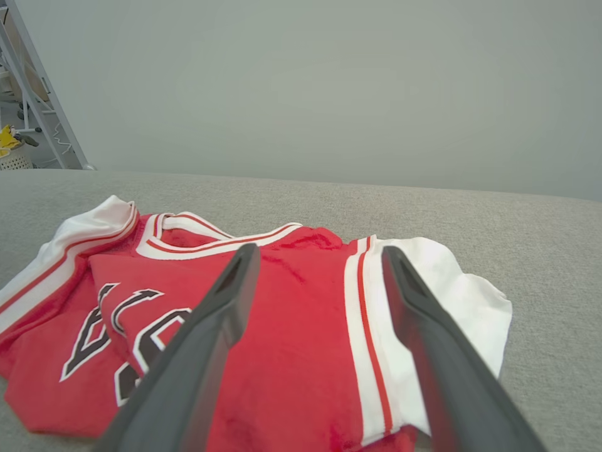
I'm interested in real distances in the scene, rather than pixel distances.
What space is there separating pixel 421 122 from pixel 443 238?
307 mm

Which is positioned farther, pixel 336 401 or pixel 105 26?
pixel 105 26

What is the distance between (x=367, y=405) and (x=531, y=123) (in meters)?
0.531

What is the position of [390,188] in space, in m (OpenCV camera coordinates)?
(0.114, -0.047, 0.391)

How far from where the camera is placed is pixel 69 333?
190mm

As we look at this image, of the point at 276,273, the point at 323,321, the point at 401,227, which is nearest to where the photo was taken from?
the point at 323,321

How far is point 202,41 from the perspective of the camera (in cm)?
54.1

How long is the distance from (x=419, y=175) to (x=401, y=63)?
0.648ft

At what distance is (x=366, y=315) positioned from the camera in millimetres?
182

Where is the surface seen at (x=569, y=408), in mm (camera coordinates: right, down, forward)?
(147, 100, 160)

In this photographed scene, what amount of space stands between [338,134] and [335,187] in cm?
20.8

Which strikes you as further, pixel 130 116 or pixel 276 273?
pixel 130 116

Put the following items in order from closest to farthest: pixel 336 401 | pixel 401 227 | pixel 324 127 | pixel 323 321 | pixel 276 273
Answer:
pixel 336 401
pixel 323 321
pixel 276 273
pixel 401 227
pixel 324 127

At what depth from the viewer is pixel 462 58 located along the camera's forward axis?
448 mm

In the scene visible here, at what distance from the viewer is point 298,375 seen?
0.156 metres

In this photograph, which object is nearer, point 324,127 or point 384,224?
point 384,224

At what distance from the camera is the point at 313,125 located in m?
0.572

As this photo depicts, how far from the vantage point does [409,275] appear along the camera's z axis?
89 mm

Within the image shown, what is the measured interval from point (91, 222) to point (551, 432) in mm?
336

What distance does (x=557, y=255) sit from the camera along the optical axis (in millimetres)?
261

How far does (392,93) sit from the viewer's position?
19.80 inches

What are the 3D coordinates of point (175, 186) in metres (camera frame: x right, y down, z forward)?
(-0.164, -0.052, 0.409)

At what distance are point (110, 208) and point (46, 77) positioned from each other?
2.133 feet
